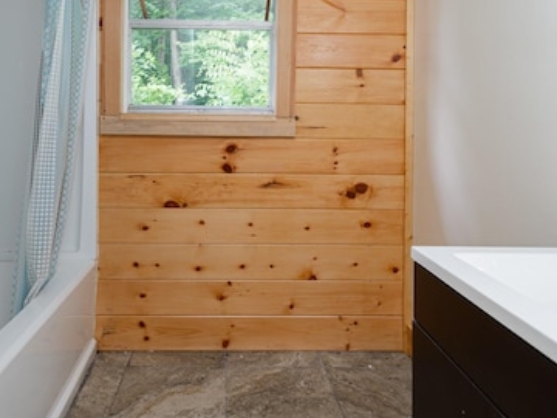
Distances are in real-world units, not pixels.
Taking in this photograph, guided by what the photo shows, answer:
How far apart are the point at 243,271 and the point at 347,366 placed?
0.64 metres

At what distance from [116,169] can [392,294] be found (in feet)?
4.87

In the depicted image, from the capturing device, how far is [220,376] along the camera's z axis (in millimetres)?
2230

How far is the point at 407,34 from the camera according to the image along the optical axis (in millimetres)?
2297

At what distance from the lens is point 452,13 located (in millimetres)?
1912

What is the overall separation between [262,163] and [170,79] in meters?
0.63

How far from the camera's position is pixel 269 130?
230cm

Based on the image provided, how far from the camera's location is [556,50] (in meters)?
1.34

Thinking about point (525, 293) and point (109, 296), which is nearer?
point (525, 293)

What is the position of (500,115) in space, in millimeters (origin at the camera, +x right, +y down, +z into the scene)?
(733, -318, 1631)

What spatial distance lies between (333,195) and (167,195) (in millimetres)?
806

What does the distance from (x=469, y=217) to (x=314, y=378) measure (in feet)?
3.20

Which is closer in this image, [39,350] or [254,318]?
[39,350]

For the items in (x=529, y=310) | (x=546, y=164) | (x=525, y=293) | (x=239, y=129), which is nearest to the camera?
(x=529, y=310)

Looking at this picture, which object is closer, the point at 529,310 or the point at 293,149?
the point at 529,310

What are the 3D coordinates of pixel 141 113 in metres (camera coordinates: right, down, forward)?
(-0.68, -0.47, 2.31)

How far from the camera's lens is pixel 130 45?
231 cm

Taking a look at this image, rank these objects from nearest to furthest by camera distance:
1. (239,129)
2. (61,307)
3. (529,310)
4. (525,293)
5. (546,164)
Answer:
1. (529,310)
2. (525,293)
3. (546,164)
4. (61,307)
5. (239,129)

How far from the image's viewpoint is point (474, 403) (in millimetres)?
907

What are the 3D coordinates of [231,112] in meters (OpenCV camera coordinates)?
(-0.24, -0.49, 2.36)

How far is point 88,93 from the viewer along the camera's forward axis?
7.28 feet

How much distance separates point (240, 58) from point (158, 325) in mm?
1385

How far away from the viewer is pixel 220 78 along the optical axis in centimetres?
237
